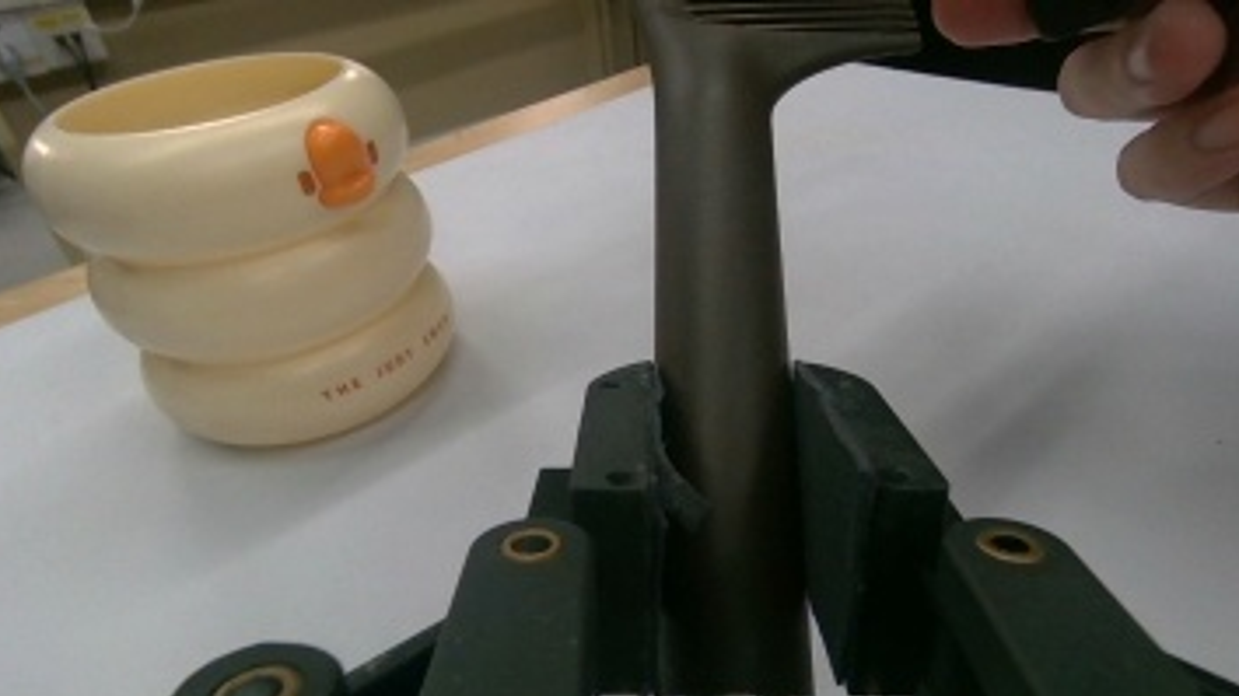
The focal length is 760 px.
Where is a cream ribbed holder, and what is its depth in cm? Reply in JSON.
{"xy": [229, 190], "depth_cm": 19.1}
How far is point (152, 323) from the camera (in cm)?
21.3
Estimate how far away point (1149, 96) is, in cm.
15.4
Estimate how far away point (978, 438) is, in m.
0.22
